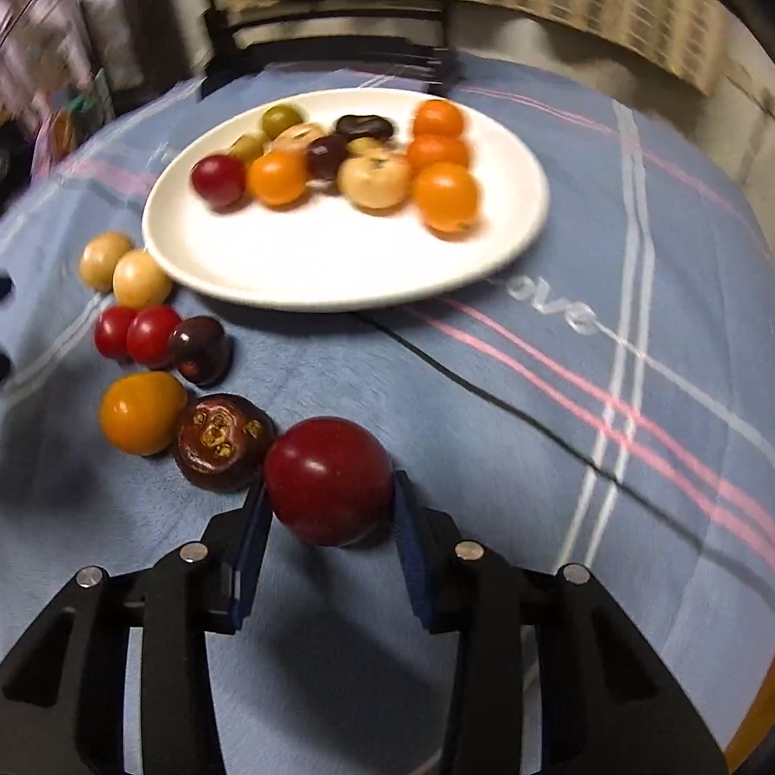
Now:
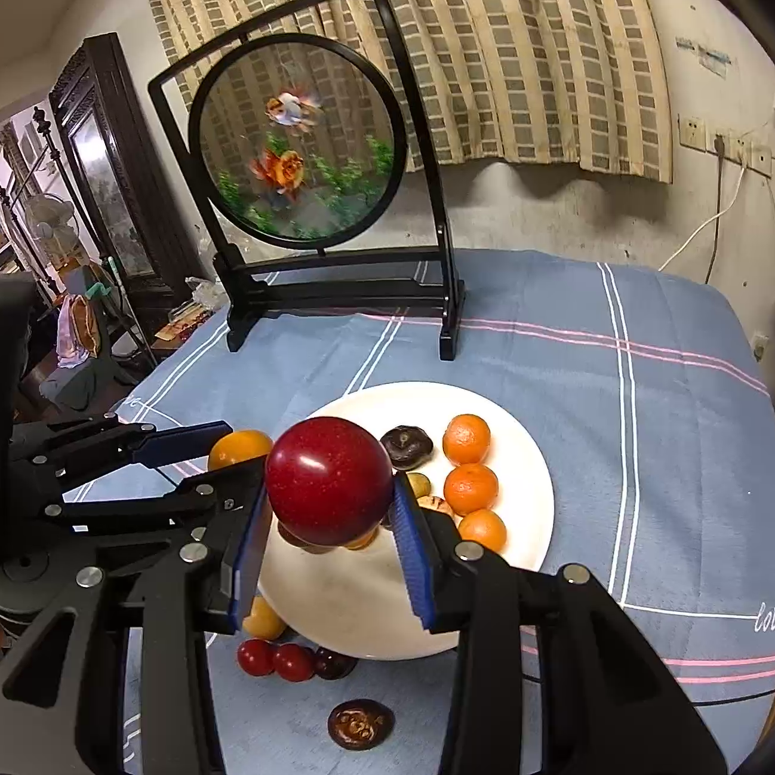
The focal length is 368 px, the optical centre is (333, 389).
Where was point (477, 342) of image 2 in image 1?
[468, 97]
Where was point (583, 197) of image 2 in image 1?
[609, 76]
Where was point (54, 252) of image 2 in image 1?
[40, 75]
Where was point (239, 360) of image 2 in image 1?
[204, 105]
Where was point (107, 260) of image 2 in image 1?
[96, 76]
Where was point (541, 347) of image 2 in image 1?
[539, 113]
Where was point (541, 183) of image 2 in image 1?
[568, 49]
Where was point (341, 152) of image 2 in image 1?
out of view
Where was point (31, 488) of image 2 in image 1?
moved
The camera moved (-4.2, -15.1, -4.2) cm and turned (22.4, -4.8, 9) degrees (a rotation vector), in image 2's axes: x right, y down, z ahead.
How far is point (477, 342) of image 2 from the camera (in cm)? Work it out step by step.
In image 1: (468, 97)
Lens distortion: too large to triangulate
Depth by eye ≈ 42.3 cm
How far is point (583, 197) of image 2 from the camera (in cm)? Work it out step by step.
In image 1: (609, 76)
Lens distortion: too large to triangulate
Depth by eye ≈ 70.7 cm
